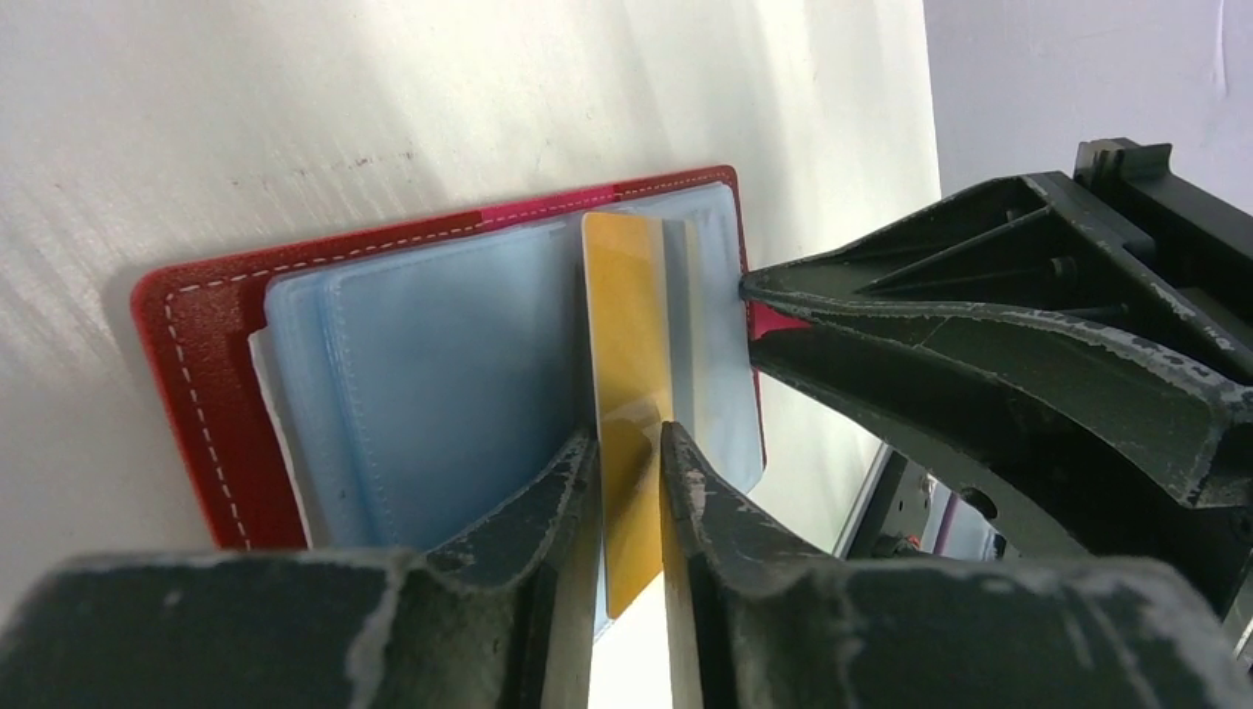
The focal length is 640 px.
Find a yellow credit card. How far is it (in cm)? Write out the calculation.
Location: (624, 254)
Edges: (621, 214), (643, 589)
Size in the image = √((643 - 621)² + (589 - 214)²) = 376 px
Actual size ≈ 8.6 cm
Distance from the camera = focal length × actual size / size in the image = 640 × 8.6 / 376 = 14.6 cm
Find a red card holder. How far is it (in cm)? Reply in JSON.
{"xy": [197, 302], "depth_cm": 8.6}
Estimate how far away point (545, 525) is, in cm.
8.7
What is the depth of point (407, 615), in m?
0.04
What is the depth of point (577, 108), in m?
0.14
